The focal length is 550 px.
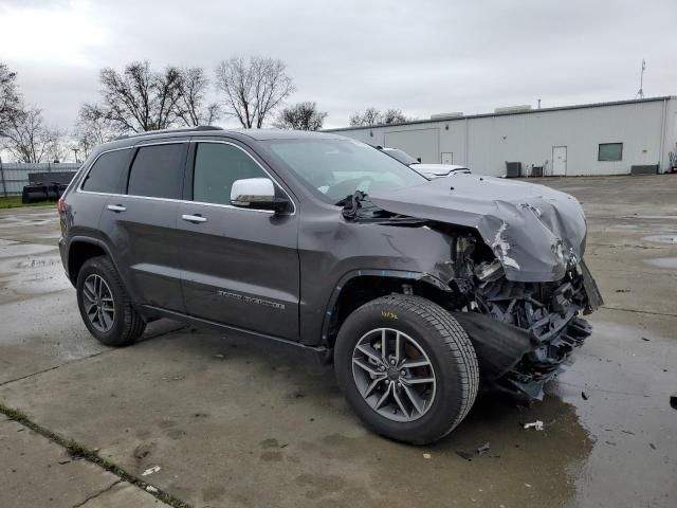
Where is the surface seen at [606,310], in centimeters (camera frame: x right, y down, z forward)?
(266, 56, 545)

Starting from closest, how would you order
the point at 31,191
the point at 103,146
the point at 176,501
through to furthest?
the point at 176,501 → the point at 103,146 → the point at 31,191

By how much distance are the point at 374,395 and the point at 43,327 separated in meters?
3.89

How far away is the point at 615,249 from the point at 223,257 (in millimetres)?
7256

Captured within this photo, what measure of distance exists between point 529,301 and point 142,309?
3.02m

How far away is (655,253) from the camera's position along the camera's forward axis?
8.27 meters

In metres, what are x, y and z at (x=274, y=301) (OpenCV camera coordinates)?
(-0.41, 0.30, 3.51)

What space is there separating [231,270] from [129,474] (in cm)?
140

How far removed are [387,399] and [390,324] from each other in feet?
1.59

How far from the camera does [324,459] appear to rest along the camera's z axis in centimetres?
297

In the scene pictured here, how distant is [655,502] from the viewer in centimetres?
251

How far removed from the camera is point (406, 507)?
2547mm

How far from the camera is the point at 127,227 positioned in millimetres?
4414

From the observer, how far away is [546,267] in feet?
9.50

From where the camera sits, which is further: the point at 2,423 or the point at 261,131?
the point at 261,131

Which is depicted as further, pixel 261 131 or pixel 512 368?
pixel 261 131

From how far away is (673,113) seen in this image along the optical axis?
35625 millimetres

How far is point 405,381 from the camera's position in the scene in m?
3.02

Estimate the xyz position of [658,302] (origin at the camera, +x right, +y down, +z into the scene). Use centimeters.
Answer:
(328, 49, 564)

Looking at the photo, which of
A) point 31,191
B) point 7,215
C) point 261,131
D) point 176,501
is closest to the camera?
point 176,501

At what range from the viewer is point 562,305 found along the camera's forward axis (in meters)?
3.40

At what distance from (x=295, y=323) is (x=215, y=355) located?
4.71 ft
